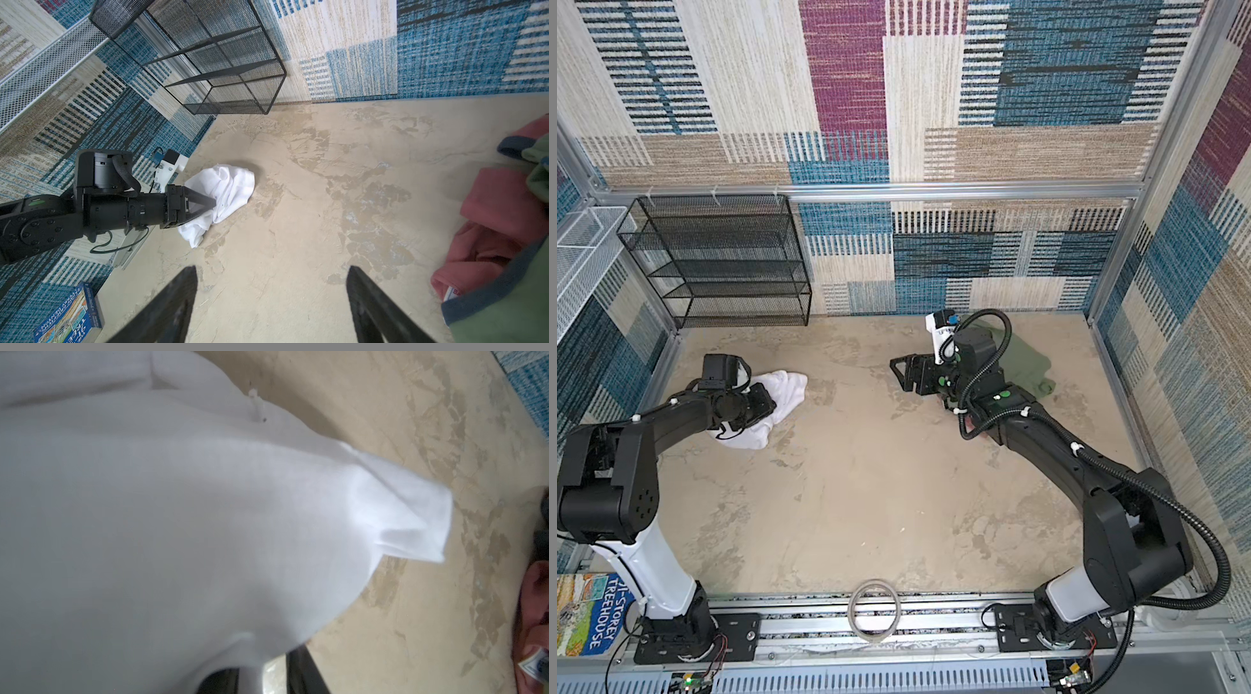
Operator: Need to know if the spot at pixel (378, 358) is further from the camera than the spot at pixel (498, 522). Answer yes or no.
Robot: No
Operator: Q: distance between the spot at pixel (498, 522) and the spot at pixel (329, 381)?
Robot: Approx. 28.7 cm
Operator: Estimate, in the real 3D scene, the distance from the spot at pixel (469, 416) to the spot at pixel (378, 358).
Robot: Approx. 14.5 cm
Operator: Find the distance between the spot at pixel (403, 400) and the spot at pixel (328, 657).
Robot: Approx. 20.4 cm
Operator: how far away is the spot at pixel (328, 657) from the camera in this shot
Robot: Approx. 15.6 cm
